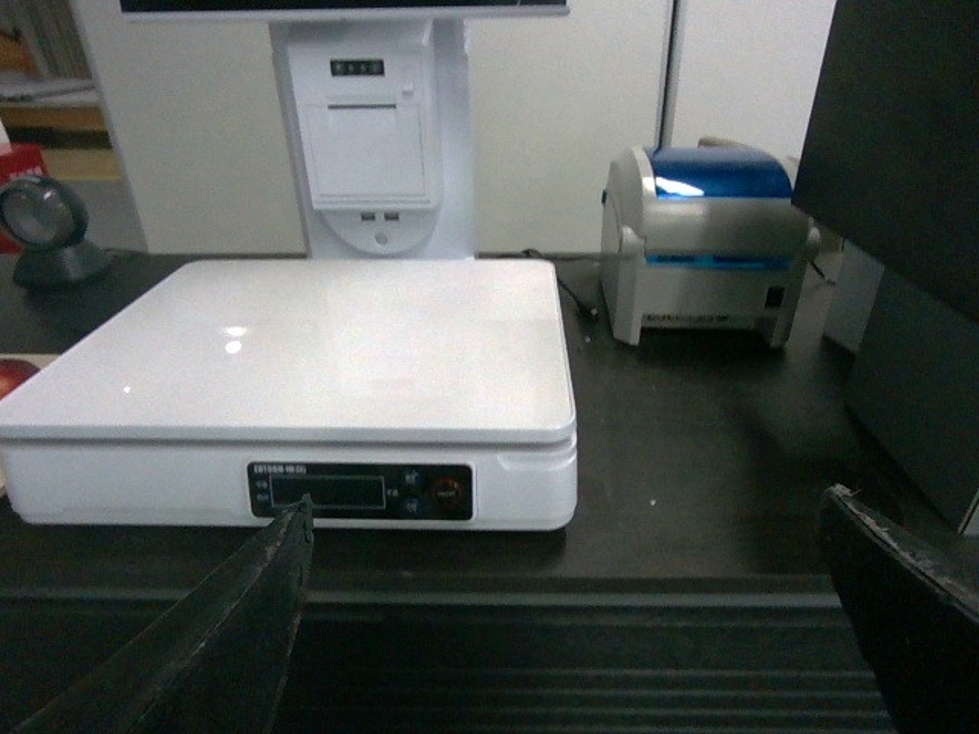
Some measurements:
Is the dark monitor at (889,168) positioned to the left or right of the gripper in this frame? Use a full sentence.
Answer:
From the hand's current position, the dark monitor at (889,168) is to the right.
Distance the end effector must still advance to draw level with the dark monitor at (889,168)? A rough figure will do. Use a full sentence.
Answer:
The dark monitor at (889,168) lies ahead of the gripper tips, along the gripper axis, by 32 centimeters.
